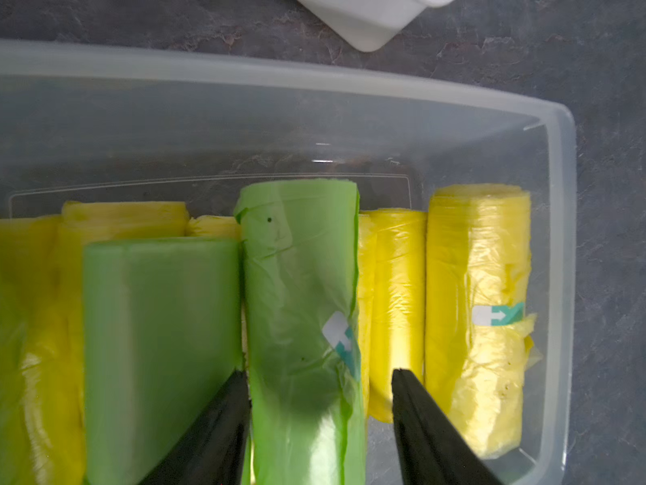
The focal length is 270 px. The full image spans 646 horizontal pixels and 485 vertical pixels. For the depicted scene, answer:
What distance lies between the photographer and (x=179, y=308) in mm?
85

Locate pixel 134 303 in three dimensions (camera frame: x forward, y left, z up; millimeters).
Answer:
(81, 57, -17)

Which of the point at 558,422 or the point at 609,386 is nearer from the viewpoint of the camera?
the point at 558,422

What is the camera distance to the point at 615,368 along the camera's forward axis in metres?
0.346

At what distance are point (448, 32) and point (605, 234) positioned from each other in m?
0.283

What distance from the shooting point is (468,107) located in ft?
0.381

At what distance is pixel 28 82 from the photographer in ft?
0.223

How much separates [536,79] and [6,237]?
14.89 inches

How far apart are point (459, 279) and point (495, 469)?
10.5cm

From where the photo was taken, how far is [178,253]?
85 mm

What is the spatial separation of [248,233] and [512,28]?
29.4cm

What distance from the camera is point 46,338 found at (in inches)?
4.27

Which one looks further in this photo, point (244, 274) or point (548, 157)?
point (548, 157)

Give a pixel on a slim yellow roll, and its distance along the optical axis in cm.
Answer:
(397, 294), 16.5 cm

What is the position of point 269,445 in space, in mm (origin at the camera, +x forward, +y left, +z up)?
(100, 19, -69)

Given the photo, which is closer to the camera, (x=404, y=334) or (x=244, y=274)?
(x=244, y=274)

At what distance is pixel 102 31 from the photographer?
0.139m

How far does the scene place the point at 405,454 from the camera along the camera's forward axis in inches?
3.40
